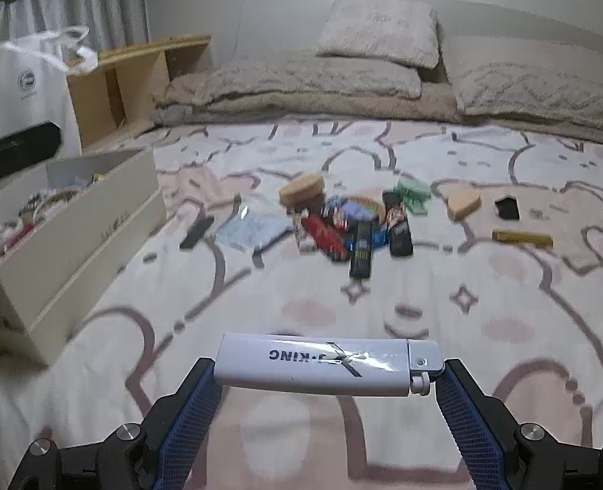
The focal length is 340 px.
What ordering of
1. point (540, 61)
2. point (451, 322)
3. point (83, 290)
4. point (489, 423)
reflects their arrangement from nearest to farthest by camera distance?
point (489, 423), point (451, 322), point (83, 290), point (540, 61)

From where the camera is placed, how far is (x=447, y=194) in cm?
45.4

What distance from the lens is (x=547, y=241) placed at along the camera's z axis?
322mm

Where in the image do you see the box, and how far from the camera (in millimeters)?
(109, 228), 369 millimeters

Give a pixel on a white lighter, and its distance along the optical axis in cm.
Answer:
(327, 364), 10.4 cm

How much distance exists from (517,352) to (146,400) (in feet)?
0.954

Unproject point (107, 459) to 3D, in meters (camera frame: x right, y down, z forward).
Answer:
(-0.047, 0.048, 0.058)

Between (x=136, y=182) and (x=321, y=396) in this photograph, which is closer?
(x=321, y=396)

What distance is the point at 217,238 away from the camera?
1.385 ft

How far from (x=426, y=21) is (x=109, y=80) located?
1165 millimetres

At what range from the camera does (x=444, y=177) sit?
505 millimetres

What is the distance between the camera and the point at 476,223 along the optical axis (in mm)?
378

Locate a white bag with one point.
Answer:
(16,96)

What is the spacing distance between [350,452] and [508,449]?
0.140 m

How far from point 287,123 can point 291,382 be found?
87.3 cm

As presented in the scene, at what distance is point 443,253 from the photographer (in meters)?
0.335

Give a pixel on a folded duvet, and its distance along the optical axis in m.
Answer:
(382,80), 0.852 m

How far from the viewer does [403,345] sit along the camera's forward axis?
105 millimetres

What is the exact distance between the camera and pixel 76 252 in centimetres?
30.9

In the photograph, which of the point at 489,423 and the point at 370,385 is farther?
the point at 370,385

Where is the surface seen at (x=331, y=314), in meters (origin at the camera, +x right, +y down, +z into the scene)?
(0.025, 0.058, 0.279)
